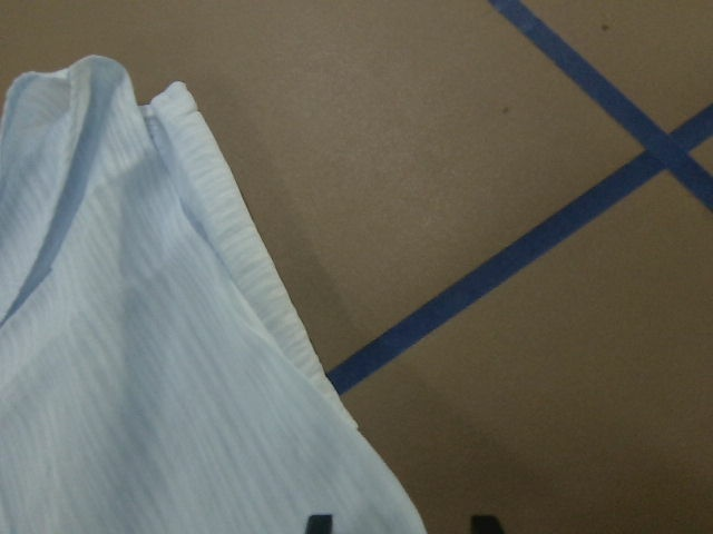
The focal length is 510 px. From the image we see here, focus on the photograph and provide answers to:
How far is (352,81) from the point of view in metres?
0.232

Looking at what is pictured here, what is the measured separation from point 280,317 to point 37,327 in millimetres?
108

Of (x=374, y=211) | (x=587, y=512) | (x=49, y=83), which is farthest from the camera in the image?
(x=49, y=83)

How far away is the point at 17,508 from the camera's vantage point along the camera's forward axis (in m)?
0.196

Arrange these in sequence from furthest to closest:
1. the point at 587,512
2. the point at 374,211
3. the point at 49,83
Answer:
the point at 49,83 → the point at 374,211 → the point at 587,512

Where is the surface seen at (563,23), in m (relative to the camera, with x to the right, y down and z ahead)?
(0.088, -0.103, 0.220)

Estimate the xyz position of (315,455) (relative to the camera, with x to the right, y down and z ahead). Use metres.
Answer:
(-0.015, 0.067, 0.180)

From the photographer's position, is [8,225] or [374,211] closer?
[374,211]

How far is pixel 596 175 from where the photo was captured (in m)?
0.197

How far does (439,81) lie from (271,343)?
0.132 m

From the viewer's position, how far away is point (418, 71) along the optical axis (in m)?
0.226

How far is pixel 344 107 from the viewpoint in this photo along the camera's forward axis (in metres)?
0.228

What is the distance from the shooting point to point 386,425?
185 millimetres

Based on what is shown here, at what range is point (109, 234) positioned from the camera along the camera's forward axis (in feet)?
0.727

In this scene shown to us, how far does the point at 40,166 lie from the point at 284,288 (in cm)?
13.3

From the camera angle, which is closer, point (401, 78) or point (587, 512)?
point (587, 512)

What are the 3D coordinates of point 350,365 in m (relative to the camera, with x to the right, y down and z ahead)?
(-0.003, 0.038, 0.194)

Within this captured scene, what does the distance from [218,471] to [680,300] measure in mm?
174

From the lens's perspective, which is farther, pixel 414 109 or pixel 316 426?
pixel 414 109

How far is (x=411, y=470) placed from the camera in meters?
0.179

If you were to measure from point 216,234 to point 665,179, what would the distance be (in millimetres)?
175

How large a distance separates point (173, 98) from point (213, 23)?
0.054 metres

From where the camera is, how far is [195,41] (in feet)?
0.844
